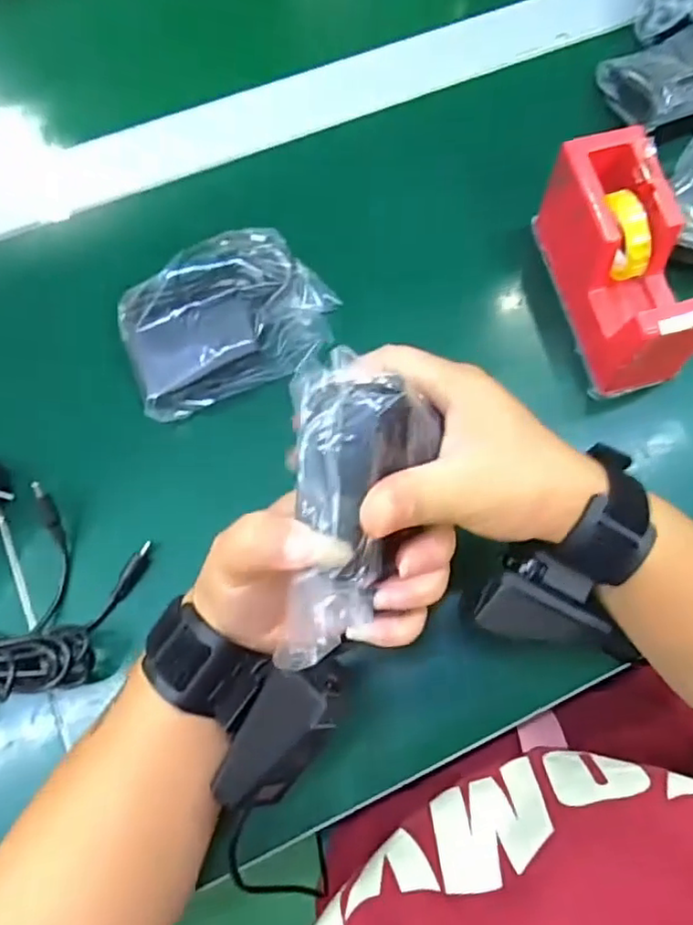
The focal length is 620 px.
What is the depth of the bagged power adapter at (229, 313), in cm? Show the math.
Edge pixels: (135, 380), (339, 297)
Real size ≈ 12.8 cm
Size in pixels = √((339 - 135)² + (380 - 297)²) = 220 px
Depth = focal length · real size / size in pixels = 620 · 12.8 / 220 = 36.1 cm
